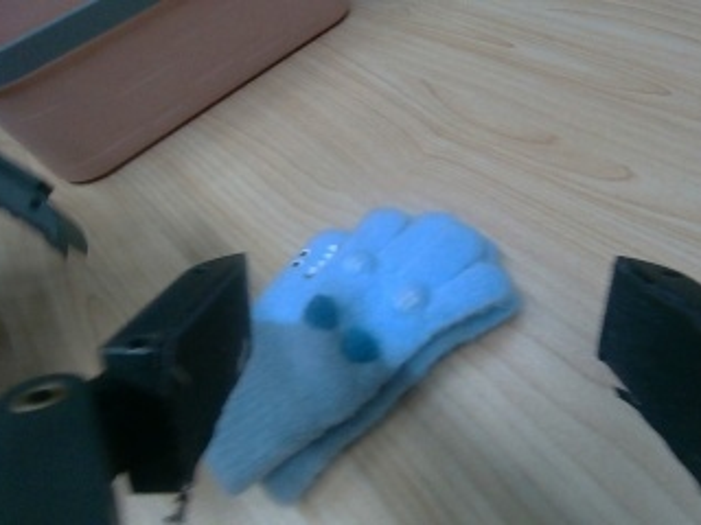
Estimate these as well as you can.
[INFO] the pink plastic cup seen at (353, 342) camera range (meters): Can't see any pink plastic cup.
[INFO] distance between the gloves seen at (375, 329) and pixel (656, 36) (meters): 0.250
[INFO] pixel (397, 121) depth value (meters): 0.277
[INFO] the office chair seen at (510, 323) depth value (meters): Not found.
